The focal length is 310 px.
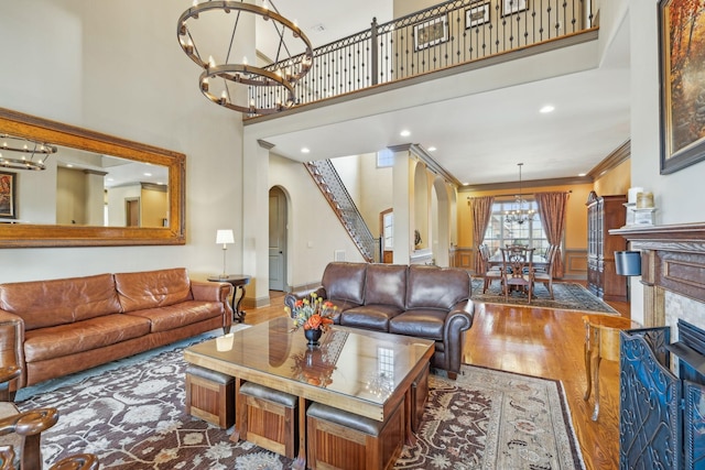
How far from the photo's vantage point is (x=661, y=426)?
1.14 m

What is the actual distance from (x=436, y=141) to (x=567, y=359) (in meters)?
3.90

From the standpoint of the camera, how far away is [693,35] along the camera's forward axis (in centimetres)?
141

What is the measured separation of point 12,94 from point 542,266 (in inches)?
328

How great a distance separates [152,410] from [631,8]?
4477 millimetres

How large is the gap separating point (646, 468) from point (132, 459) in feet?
8.24

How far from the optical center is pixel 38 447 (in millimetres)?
1058

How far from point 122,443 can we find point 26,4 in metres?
4.33

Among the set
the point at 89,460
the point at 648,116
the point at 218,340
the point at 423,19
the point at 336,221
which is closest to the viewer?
the point at 89,460

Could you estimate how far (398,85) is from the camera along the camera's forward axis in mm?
4234

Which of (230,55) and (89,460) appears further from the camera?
(230,55)

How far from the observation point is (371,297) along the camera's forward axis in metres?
3.79

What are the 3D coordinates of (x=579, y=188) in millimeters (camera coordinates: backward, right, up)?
(-8914, 6520, 1326)

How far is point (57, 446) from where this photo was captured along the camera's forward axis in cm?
189

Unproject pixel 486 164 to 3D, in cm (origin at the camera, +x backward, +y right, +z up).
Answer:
(-741, 319, 168)

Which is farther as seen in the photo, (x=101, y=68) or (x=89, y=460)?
(x=101, y=68)

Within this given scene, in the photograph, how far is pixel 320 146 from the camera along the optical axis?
5984 mm

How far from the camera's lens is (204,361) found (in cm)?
211

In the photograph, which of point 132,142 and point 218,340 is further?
point 132,142

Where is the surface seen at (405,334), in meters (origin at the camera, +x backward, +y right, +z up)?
(-3.01, 0.52, -0.96)

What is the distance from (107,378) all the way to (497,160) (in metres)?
7.51

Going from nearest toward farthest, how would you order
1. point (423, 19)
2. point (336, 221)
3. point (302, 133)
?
point (423, 19), point (302, 133), point (336, 221)

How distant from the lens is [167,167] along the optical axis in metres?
4.42
